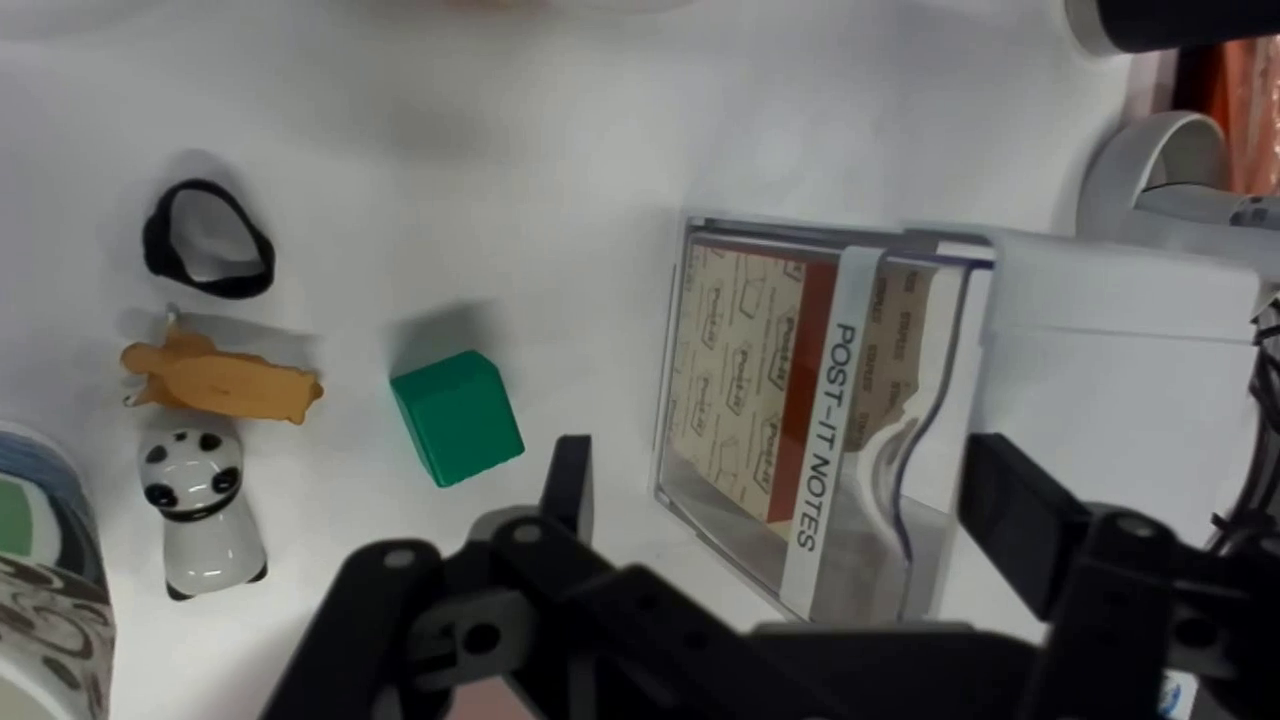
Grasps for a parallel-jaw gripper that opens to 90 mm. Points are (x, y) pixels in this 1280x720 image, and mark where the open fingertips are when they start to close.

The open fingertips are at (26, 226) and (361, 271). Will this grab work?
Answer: Yes

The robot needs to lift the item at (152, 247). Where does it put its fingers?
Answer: [[91, 211], [317, 268]]

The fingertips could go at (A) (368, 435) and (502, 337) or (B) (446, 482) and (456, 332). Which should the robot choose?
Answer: A

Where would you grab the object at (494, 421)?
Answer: [[373, 441], [522, 379]]

